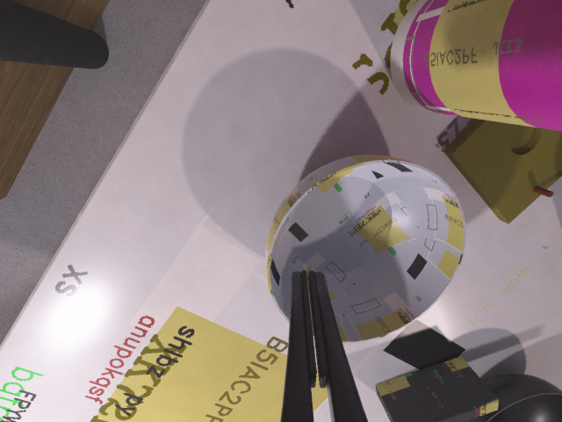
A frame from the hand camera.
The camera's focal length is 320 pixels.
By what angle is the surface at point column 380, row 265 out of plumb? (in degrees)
47
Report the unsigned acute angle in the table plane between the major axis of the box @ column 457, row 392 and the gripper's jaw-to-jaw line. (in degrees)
14
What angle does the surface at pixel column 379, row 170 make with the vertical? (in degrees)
40
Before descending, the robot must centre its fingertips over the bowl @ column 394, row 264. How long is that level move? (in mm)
62
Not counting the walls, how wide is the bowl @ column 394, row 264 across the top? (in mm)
117
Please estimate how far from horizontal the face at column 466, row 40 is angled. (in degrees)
90
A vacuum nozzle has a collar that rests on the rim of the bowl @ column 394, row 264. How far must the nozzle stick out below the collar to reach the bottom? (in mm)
47
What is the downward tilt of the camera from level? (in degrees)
66
